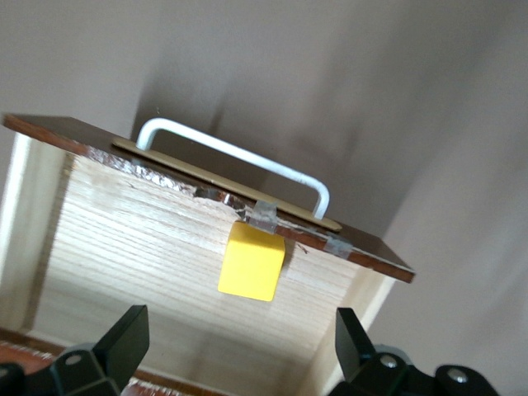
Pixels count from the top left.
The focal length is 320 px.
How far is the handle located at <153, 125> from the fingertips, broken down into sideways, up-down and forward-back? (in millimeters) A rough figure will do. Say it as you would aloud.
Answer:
left: seventy-nine millimetres; up: one hundred seven millimetres; forward: one hundred five millimetres
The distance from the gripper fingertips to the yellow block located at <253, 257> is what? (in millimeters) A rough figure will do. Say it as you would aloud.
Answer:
one hundred two millimetres
